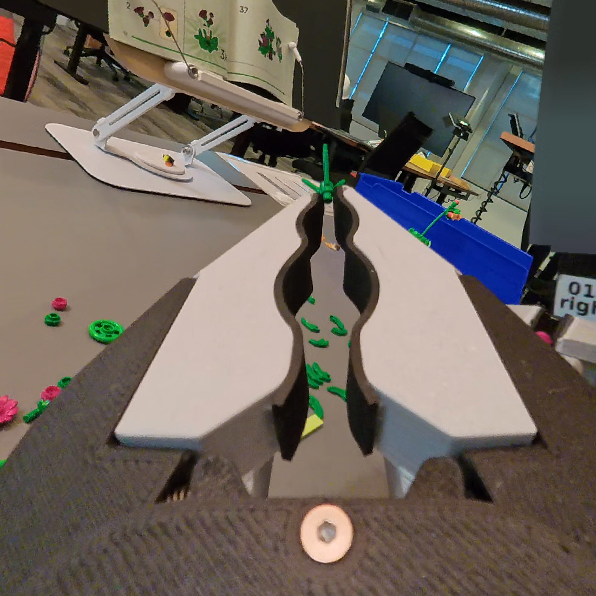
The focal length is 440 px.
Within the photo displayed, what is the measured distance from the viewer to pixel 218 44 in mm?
415

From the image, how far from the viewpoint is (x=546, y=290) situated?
1.758 metres

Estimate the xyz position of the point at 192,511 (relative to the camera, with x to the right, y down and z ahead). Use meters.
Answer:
(-0.012, 0.024, 0.058)

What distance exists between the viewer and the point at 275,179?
0.820 m

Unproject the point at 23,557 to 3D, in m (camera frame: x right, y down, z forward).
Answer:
(-0.032, 0.029, 0.059)

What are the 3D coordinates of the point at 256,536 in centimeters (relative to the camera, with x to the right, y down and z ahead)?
(-0.4, 2.6, 5.5)

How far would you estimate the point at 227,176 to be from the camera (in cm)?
68.7

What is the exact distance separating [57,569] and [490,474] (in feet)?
0.174

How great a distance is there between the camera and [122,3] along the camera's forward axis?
33.7 centimetres

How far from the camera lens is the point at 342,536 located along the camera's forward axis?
5.6cm

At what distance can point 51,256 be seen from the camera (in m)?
0.308

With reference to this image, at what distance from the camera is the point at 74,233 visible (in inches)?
13.57

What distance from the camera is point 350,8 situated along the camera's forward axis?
0.617 metres
